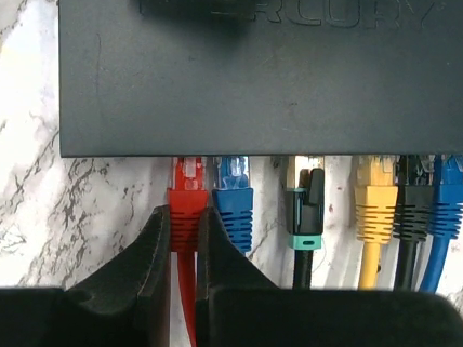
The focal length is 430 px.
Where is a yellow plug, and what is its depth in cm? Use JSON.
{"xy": [375, 189], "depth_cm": 15.9}
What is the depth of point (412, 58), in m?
0.151
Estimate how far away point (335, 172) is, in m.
0.172
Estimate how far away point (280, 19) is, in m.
0.140
